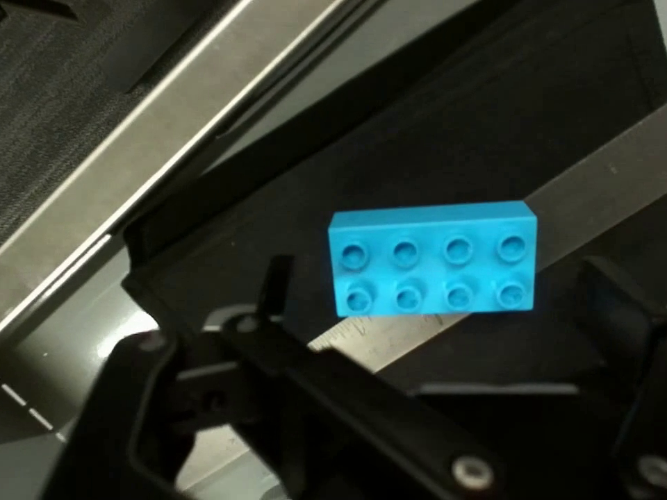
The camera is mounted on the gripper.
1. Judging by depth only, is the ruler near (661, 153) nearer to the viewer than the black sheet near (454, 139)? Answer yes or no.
Yes
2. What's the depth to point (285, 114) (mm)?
201
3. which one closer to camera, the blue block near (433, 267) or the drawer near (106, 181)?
blue block
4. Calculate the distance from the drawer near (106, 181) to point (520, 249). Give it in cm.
14.6
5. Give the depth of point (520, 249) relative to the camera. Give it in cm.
14.8
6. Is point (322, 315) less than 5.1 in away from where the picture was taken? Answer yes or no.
No
